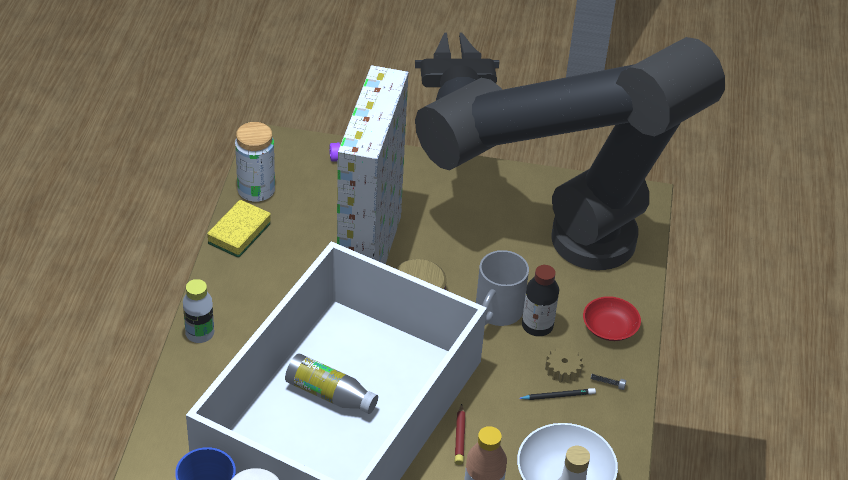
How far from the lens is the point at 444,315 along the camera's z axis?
2.331 meters

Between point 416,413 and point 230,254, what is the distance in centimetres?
49.8

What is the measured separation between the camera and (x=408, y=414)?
214.4cm

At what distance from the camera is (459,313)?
231.1 centimetres

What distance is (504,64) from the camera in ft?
14.305

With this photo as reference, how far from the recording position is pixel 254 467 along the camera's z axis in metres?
2.124

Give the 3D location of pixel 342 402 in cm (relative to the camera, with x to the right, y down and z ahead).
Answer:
(-11.6, 23.2, 226.9)

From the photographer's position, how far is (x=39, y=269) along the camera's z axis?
3742 mm

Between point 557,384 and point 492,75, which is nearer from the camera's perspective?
point 557,384

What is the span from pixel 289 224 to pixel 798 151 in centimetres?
201.5

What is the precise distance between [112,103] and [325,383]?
6.860 ft

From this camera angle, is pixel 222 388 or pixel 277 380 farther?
pixel 277 380

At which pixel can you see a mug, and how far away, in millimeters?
(502,287), 2364 millimeters

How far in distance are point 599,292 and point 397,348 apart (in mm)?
340

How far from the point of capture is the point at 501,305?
239.2 cm

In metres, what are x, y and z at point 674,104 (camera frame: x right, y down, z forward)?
(0.344, -0.186, 2.182)

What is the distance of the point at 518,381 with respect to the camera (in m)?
2.350

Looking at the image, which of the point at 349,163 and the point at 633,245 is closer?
the point at 349,163
